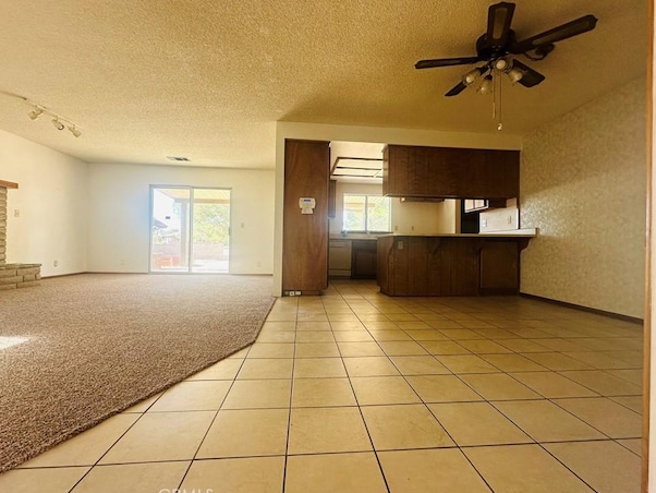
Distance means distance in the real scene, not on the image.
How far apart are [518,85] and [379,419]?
363cm

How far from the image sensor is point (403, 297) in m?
4.28

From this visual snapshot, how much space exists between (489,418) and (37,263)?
742 cm

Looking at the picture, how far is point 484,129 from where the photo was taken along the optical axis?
4.29 m

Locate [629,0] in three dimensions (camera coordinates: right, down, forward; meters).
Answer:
(2.11, -1.72, 1.94)

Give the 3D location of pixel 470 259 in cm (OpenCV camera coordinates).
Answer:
(221, 19, 439)

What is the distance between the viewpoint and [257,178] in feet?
23.3

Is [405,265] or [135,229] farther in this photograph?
[135,229]

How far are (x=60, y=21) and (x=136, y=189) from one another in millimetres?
5175

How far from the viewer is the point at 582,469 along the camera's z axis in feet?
3.22

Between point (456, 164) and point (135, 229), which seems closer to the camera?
point (456, 164)

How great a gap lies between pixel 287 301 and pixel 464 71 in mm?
3306

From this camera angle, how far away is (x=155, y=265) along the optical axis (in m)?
6.95

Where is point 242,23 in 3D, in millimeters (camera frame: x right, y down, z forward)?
(-675, -1769, 2250)

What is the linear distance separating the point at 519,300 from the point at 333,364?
3605 millimetres

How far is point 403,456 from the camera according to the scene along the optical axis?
103 centimetres

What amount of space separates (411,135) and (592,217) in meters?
2.52

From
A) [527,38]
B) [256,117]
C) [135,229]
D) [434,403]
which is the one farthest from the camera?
[135,229]

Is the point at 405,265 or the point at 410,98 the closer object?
the point at 410,98

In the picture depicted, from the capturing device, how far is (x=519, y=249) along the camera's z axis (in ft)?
14.6

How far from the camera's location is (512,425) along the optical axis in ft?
3.97

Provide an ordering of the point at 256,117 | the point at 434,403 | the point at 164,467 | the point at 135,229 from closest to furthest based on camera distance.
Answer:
the point at 164,467, the point at 434,403, the point at 256,117, the point at 135,229

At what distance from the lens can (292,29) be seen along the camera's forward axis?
7.54ft
